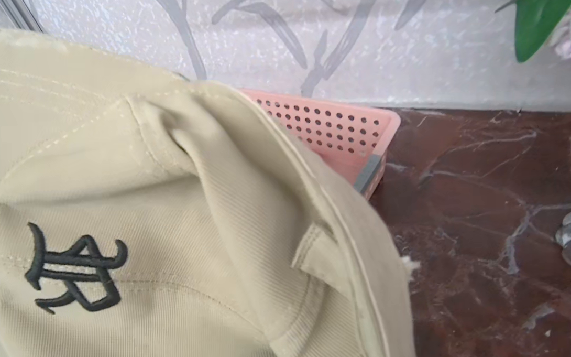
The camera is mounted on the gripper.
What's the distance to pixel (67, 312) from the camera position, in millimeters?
130 millimeters
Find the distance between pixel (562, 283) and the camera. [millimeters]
373 millimeters
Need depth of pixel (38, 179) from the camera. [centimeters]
12.2 centimeters
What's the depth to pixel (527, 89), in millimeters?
548 millimeters
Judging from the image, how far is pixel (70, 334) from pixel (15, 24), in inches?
33.1 inches
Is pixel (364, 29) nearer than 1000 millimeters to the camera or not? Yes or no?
yes
